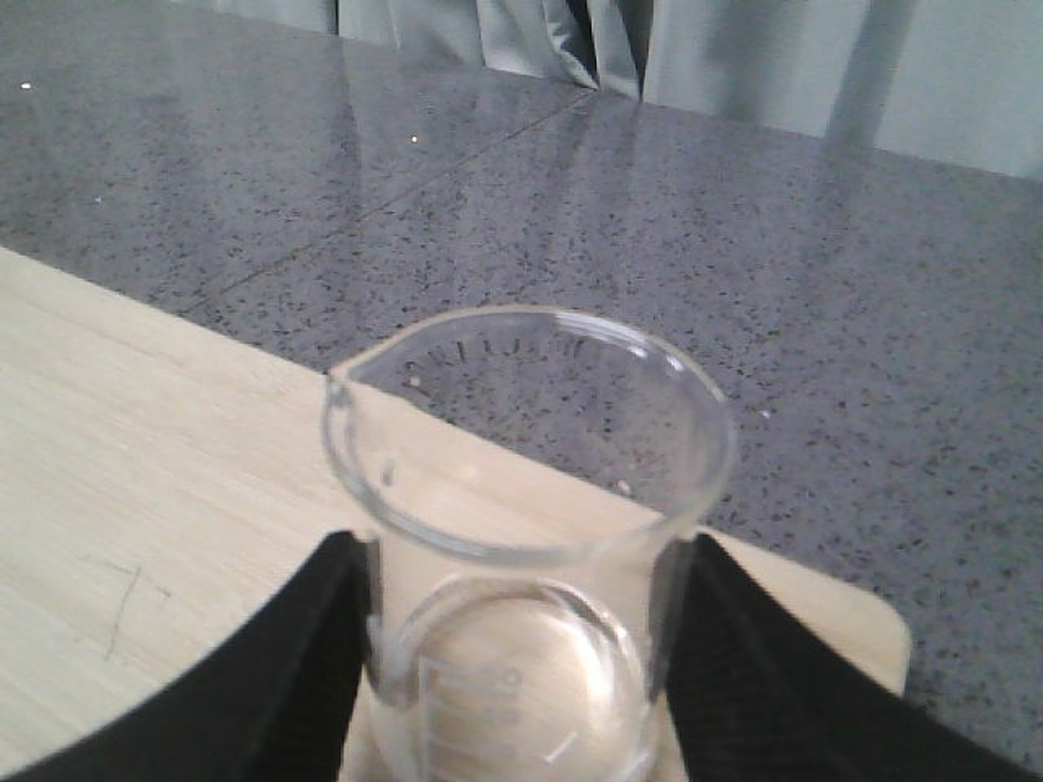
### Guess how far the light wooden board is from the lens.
17.0 centimeters

